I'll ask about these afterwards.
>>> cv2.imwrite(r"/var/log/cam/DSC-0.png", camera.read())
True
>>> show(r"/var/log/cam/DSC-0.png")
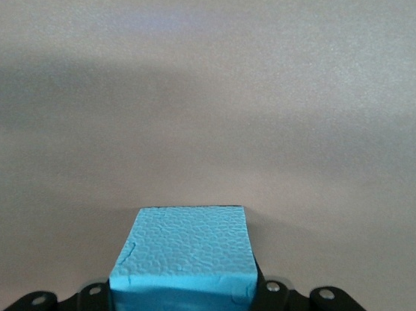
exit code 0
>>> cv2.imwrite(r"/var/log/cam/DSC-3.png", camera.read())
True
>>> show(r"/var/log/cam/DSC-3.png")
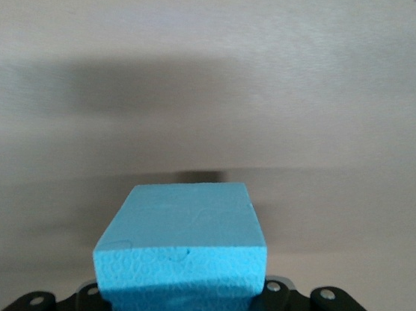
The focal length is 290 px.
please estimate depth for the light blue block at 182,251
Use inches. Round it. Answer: 4
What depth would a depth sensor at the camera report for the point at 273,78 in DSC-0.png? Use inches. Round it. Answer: 6
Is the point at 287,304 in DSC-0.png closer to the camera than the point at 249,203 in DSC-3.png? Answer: yes
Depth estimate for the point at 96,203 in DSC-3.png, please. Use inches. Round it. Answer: 7
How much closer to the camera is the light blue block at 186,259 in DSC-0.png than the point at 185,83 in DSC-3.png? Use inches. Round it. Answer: 2
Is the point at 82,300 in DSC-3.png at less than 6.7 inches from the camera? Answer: yes
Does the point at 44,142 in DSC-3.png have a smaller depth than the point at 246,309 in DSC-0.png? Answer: no
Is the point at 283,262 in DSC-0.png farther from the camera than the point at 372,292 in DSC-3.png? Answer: no
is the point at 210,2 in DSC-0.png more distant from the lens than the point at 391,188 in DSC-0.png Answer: no
